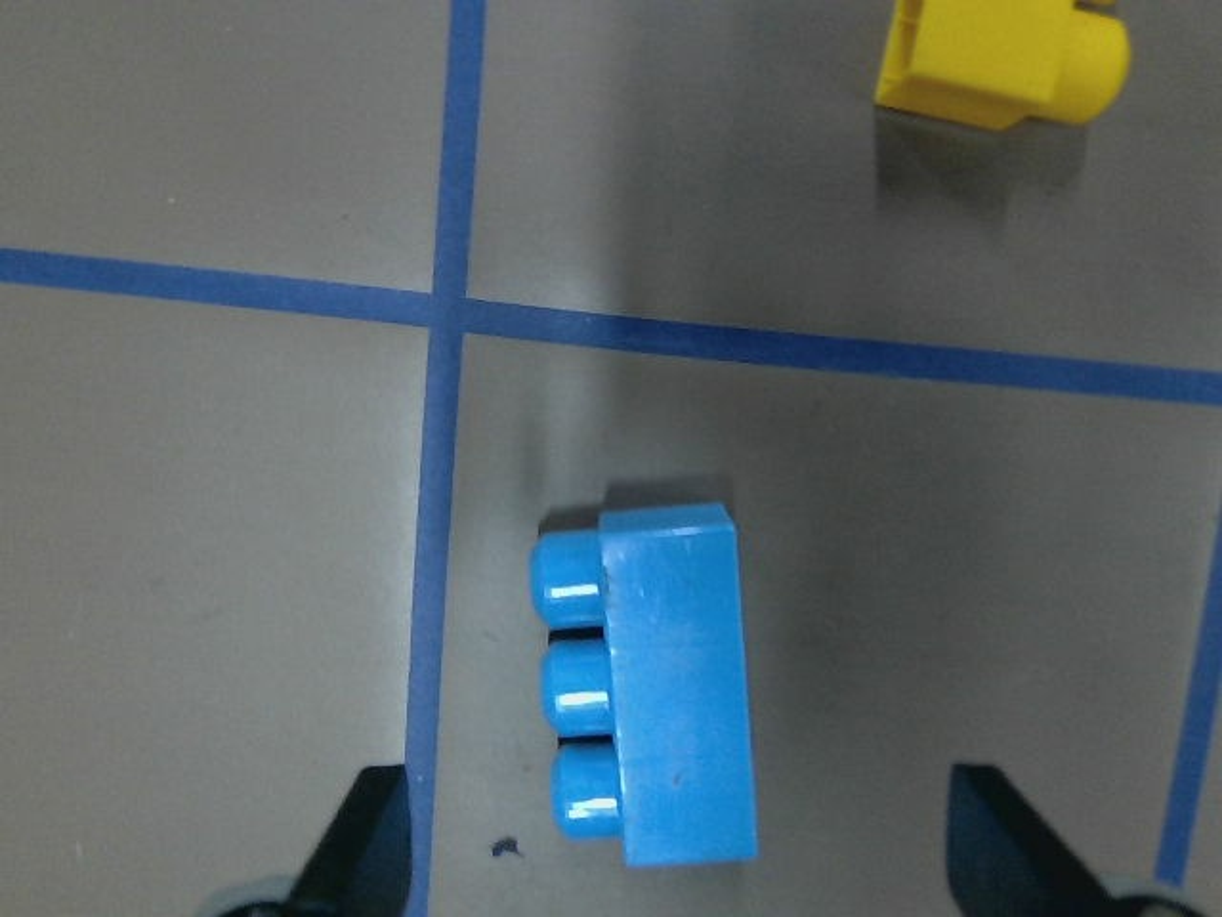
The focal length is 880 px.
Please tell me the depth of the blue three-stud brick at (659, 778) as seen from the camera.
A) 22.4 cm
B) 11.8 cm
A

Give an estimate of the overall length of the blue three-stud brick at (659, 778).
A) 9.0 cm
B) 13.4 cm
A

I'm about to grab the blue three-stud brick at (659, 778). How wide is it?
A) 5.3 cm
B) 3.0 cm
A

